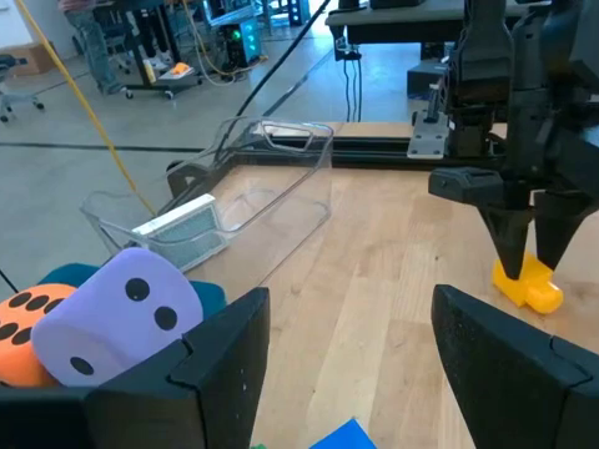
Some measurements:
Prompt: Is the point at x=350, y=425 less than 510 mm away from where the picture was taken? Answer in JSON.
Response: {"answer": true}

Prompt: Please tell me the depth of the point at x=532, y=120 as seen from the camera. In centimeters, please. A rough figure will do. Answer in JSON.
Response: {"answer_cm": 29}

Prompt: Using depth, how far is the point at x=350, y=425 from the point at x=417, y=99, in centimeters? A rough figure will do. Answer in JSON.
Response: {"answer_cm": 322}

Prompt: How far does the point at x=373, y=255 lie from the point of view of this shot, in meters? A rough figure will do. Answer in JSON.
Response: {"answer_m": 0.44}

